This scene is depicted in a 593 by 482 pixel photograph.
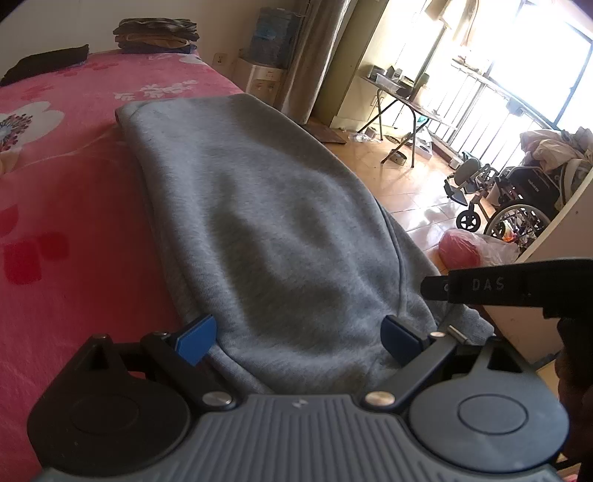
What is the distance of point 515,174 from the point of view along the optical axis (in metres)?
1.107

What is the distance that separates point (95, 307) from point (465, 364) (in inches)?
7.95

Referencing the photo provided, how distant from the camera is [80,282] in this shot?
0.151 m

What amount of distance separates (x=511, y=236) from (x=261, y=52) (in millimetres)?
1872

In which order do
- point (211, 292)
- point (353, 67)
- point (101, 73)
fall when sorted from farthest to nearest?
point (353, 67)
point (101, 73)
point (211, 292)

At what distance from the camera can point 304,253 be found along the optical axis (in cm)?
19.5

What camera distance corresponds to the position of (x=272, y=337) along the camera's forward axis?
152 mm

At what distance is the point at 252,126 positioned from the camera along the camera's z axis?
310 millimetres

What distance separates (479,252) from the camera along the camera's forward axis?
41.16 inches

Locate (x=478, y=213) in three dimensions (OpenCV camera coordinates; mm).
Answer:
(1155, -290, 1474)

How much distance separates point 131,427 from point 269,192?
20.8 centimetres

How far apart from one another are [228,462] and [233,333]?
4.15 inches

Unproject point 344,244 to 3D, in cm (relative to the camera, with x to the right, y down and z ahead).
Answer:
(3.7, -1.1, 21.3)

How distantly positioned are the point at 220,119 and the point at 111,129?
5.88 inches

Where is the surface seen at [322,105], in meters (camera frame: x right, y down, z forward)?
(0.191, -1.135, 1.830)

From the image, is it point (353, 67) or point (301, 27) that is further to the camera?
point (353, 67)

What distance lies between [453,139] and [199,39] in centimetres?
251.3

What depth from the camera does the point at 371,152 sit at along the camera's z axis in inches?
71.41

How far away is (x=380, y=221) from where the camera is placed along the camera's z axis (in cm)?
24.7

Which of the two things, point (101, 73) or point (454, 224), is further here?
point (454, 224)

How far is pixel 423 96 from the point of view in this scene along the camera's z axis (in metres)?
1.438

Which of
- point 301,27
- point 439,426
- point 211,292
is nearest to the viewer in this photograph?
point 439,426

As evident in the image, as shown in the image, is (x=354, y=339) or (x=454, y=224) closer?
(x=354, y=339)
